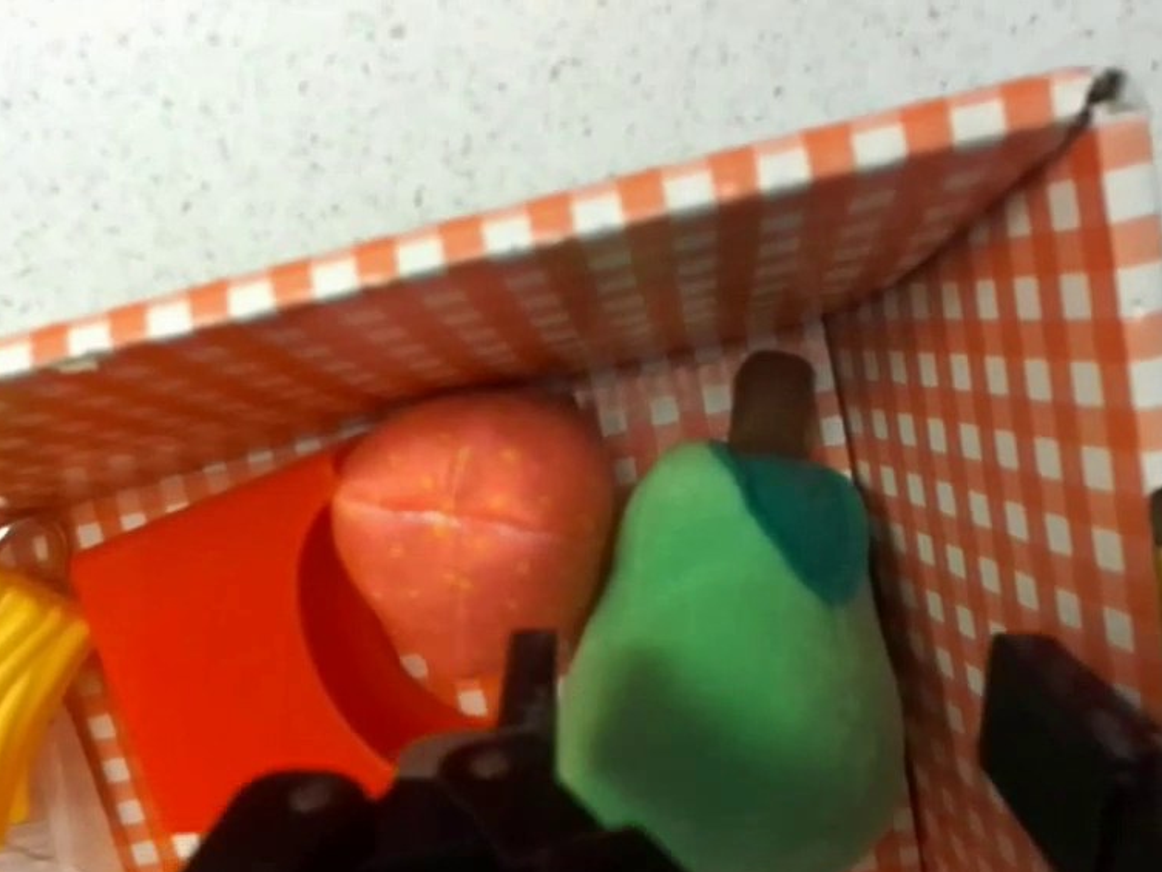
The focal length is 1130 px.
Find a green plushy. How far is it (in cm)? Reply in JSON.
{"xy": [729, 730], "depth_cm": 17.9}
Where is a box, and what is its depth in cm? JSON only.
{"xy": [922, 244], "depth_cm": 15.9}
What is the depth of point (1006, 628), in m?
0.171
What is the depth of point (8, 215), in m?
0.236
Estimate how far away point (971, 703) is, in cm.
19.3
